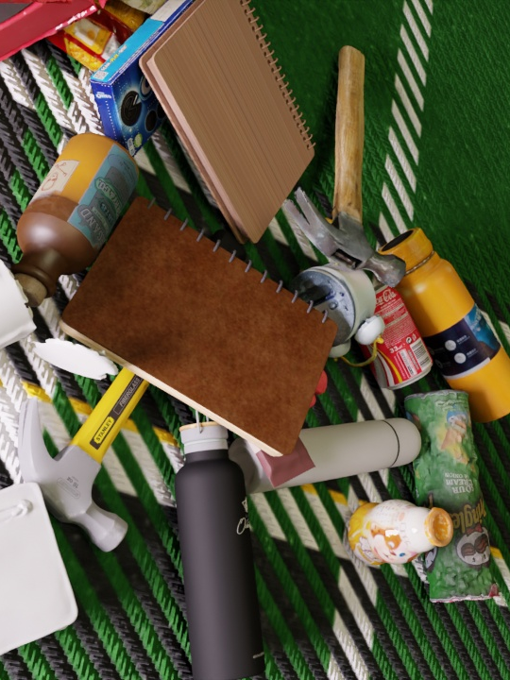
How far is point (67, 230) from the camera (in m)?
0.684
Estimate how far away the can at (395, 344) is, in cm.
93.5
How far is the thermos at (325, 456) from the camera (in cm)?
85.5
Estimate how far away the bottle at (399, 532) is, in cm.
84.8
